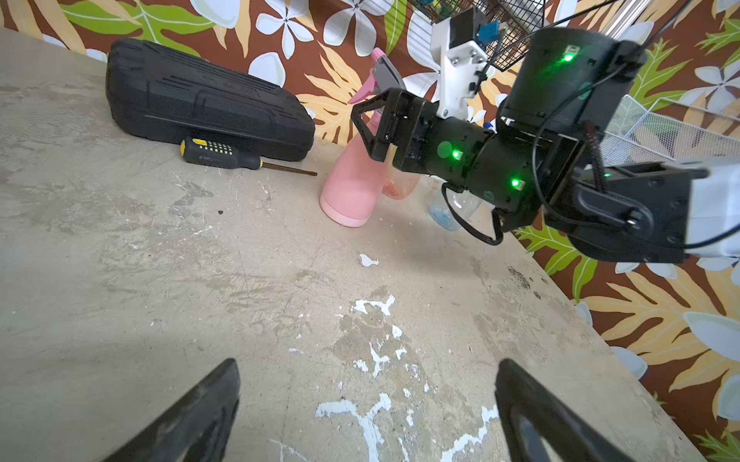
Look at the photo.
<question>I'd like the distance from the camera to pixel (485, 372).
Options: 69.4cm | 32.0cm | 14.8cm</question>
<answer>32.0cm</answer>
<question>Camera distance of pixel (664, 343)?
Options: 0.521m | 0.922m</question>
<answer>0.521m</answer>
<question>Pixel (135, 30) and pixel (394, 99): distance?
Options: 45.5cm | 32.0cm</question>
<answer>45.5cm</answer>
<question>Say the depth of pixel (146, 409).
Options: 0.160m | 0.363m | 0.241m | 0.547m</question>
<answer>0.160m</answer>
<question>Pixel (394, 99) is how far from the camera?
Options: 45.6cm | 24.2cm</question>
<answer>24.2cm</answer>
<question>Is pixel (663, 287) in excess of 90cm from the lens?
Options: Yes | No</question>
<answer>No</answer>
